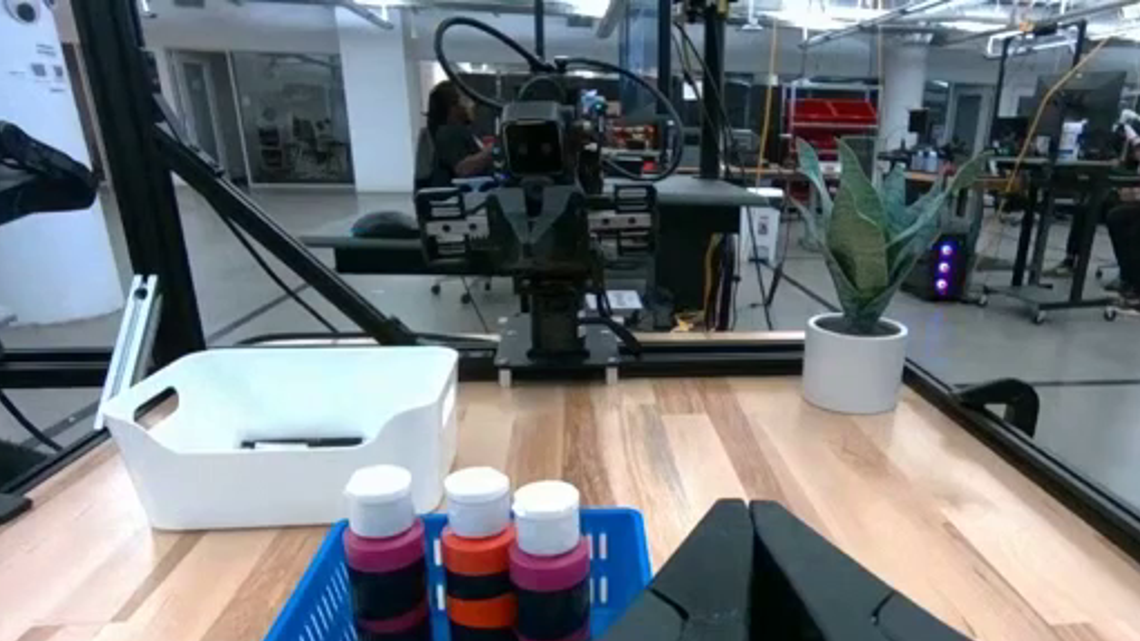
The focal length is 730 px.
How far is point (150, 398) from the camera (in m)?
0.48
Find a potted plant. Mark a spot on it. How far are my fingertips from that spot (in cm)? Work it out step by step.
Where the fingertips would meet: pixel (751, 531), depth ≈ 10.9 cm
Potted plant: pixel (870, 231), depth ≈ 63.1 cm
Ahead = object depth - fingertip depth = 63.1 - 10.9 = 52.2 cm
Right of the fingertips ≈ 15.4 cm
Down from the fingertips ≈ -17.2 cm
Total distance = sqrt(ahead^2 + right^2 + down^2) = sqrt(52.2^2 + 15.4^2 + (-17.2)^2) = 57.1 cm
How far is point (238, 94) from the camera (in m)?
3.88
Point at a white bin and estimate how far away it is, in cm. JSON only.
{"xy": [325, 391], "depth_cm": 56.3}
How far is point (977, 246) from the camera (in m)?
4.83
